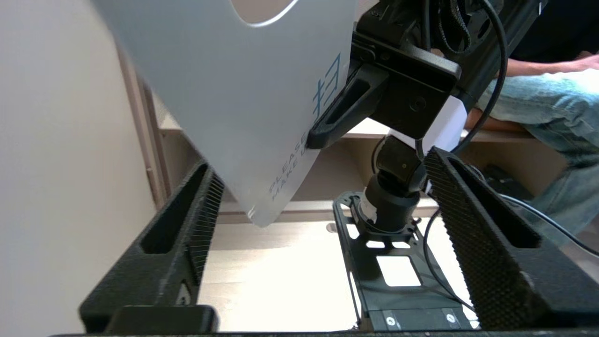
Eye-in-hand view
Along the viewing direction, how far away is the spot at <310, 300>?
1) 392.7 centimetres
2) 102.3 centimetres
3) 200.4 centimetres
2
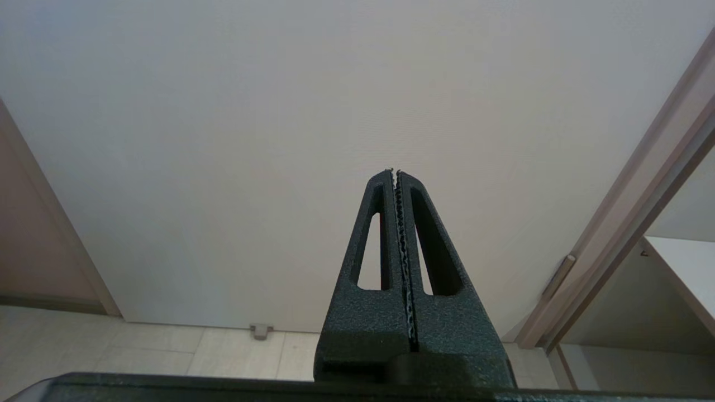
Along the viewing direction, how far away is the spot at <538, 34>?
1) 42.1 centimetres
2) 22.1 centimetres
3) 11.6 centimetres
1
